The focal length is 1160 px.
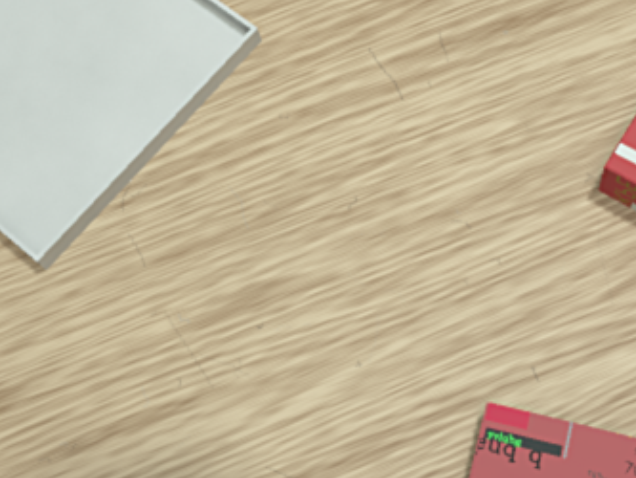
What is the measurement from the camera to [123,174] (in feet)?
1.74

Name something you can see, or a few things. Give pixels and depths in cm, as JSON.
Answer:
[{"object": "tray", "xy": [44, 67], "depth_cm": 56.2}]

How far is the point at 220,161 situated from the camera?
536 mm

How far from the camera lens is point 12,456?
0.50 meters

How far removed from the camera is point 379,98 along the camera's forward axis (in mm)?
536
